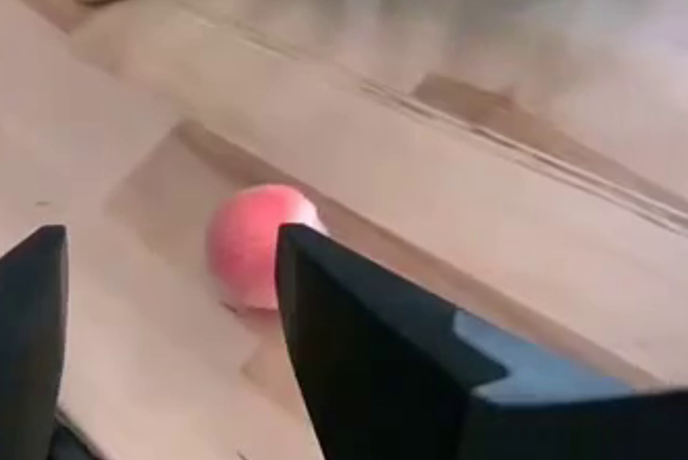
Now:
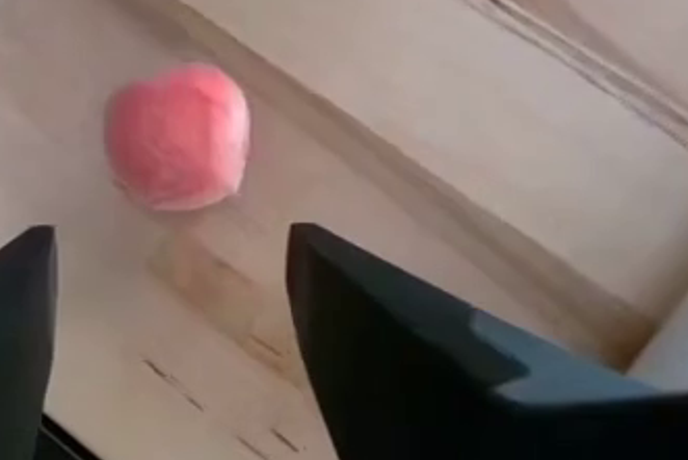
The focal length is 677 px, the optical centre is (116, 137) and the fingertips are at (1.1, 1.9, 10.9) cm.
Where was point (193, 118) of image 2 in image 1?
[268, 217]
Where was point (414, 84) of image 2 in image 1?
[476, 223]
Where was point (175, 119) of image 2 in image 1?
[253, 221]
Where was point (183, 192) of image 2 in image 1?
[262, 290]
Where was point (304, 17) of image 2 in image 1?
[375, 176]
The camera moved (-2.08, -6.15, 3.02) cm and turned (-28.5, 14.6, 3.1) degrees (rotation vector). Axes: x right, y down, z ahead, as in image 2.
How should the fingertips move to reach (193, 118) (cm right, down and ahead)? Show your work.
Same point in image 1: (268, 217)
Lens distortion: small
Corrected for the turn = (268, 217) rotated by (28.5, -14.6, -3.1) degrees = (88, -137)
Shift in y = -137 - 118 = -255 px
Pixels from centre = -137 - 137 = -274 px
Depth = (focal length * move down - pixels from centre * move ahead) / shift = (677 * (-6.15) - (-274) * 3.02) / (-255) = (-4163.55 - (-827.48)) / (-255) = -3336.07 / (-255) = 13.1 cm
Right of the camera = (x - centre x) * depth / focal length = (193 - 116) * 13.1 / 677 = 1.5 cm
Down from the camera = (y - centre y) * depth / focal length = (118 - 137) * 13.1 / 677 = -0.4 cm
Offset = (right, down, depth) - fingertips = (1.5, -0.4, 13.1) - (1.1, 1.9, 10.9) = (0.4, -2.3, 2.2) cm
Would the fingertips close on that exact spot? no
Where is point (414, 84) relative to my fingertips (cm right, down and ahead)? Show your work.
Same point in image 1: (476, 223)
Lens distortion: small
Corrected for the turn = (476, 223) rotated by (28.5, -14.6, -3.1) degrees = (286, -135)
Shift in y = -135 - 84 = -219 px
Pixels from centre = -135 - 137 = -272 px
Depth = (focal length * move down - pixels from centre * move ahead) / shift = (677 * (-6.15) - (-272) * 3.02) / (-219) = (-4163.55 - (-821.44)) / (-219) = -3342.11 / (-219) = 15.3 cm
Right of the camera = (x - centre x) * depth / focal length = (414 - 116) * 15.3 / 677 = 6.7 cm
Down from the camera = (y - centre y) * depth / focal length = (84 - 137) * 15.3 / 677 = -1.2 cm
Offset = (right, down, depth) - fingertips = (6.7, -1.2, 15.3) - (1.1, 1.9, 10.9) = (5.6, -3.1, 4.4) cm
Would the fingertips close on that exact spot? no
